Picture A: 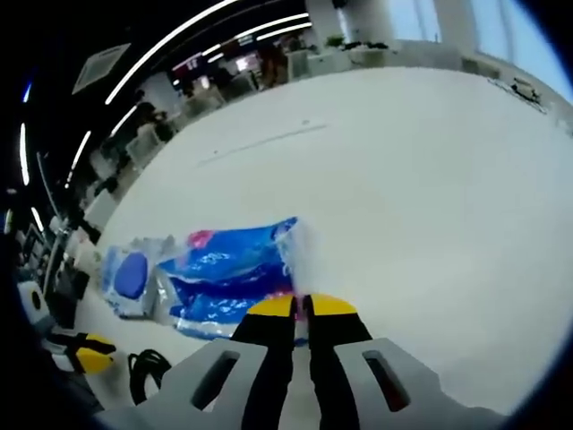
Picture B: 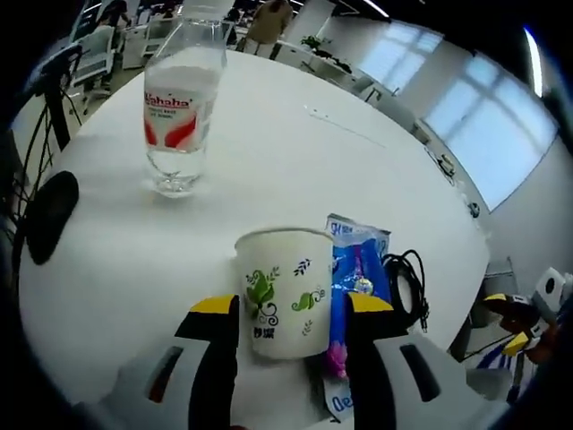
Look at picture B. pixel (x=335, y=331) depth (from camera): 12.3 cm
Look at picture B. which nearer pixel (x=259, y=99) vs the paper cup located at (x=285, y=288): the paper cup located at (x=285, y=288)
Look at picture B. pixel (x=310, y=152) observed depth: 30.2 cm
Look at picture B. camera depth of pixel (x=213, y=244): 15.3 cm
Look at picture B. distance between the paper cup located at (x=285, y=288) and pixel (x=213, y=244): 9.2 cm
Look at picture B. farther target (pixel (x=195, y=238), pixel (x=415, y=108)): pixel (x=415, y=108)
